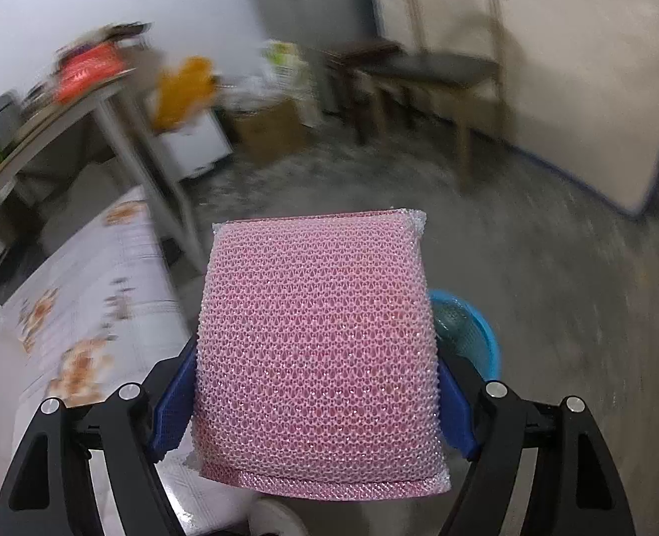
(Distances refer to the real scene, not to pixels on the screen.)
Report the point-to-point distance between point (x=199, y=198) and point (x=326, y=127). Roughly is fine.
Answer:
roughly 0.76 m
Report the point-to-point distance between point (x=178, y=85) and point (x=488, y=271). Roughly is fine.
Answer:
roughly 1.68 m
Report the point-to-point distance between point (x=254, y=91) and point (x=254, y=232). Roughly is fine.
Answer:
roughly 1.37 m
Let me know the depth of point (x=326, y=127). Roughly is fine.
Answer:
1.53 m, roughly.
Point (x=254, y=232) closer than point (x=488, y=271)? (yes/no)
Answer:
yes
